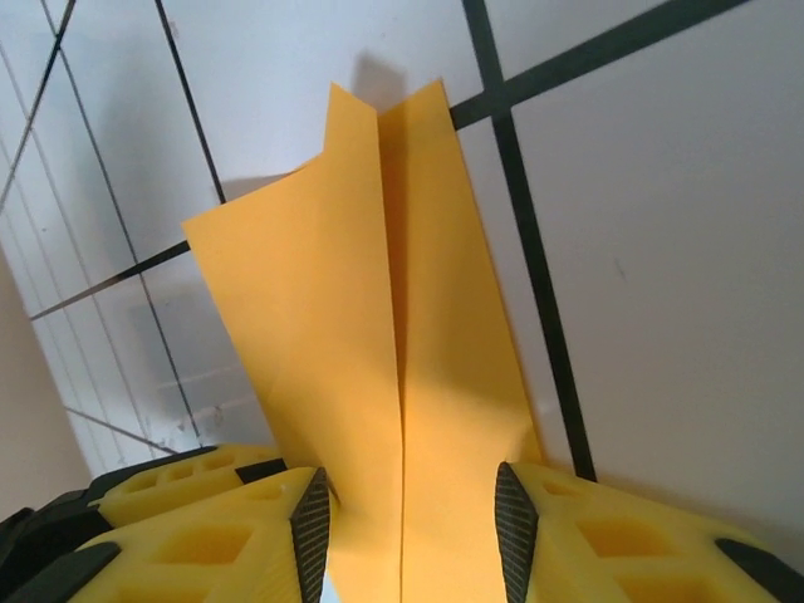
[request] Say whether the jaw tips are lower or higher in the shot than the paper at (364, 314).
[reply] Lower
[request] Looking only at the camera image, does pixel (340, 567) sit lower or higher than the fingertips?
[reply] Lower
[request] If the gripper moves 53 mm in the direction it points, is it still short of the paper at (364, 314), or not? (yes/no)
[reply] No
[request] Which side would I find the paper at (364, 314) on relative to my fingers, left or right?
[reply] Left
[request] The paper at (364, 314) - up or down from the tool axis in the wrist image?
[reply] Up
